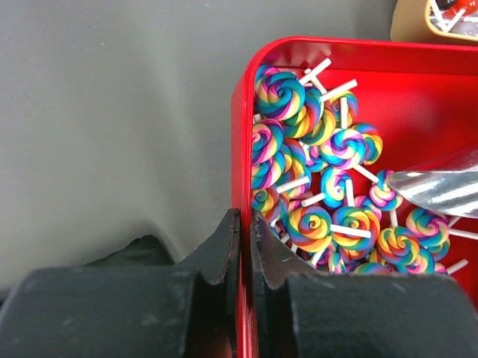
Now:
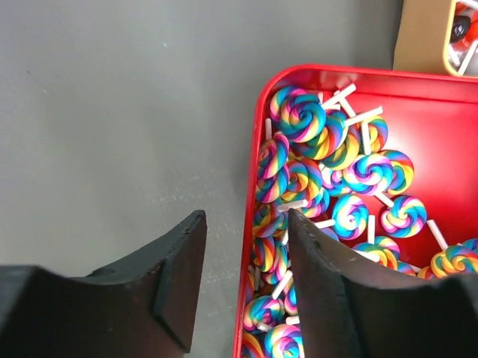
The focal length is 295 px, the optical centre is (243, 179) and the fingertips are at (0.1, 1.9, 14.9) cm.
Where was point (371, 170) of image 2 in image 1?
[346, 144]
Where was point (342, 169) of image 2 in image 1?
[319, 144]
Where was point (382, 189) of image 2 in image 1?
[356, 162]
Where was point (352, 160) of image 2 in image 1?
[329, 135]
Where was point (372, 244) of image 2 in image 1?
[353, 206]
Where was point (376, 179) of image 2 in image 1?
[350, 153]
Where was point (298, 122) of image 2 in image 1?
[277, 100]
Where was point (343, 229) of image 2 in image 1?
[333, 200]
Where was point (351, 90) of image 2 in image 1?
[327, 65]
